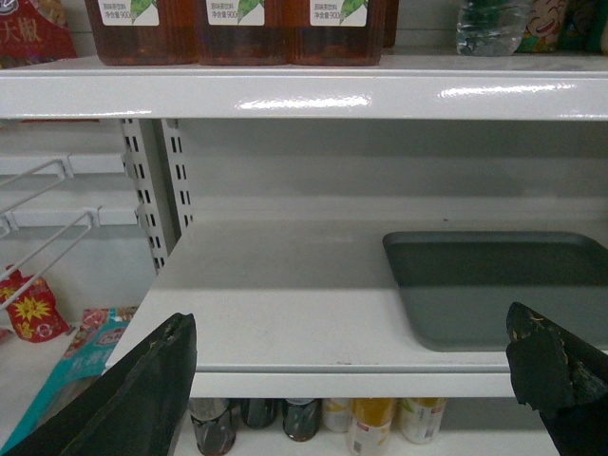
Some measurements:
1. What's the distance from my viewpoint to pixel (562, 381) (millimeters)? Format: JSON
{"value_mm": 80}
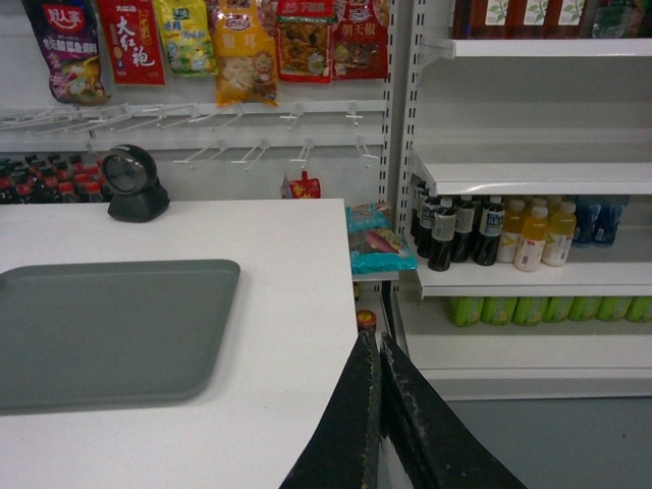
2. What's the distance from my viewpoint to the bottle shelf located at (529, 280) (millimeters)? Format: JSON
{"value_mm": 1111}
